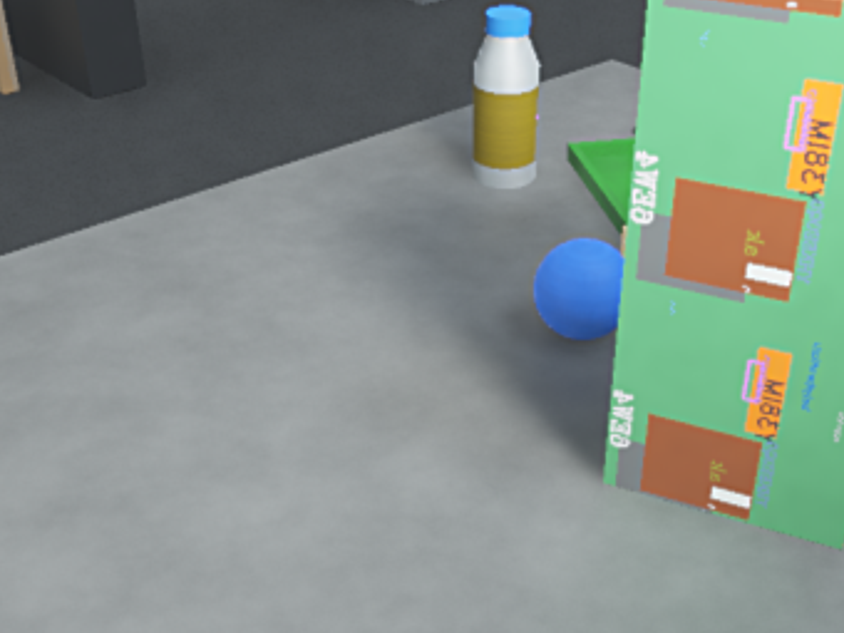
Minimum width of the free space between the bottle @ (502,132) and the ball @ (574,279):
17.4 cm
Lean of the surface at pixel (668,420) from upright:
0°
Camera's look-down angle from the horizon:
31°
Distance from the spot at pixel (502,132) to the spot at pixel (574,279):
22.3 cm
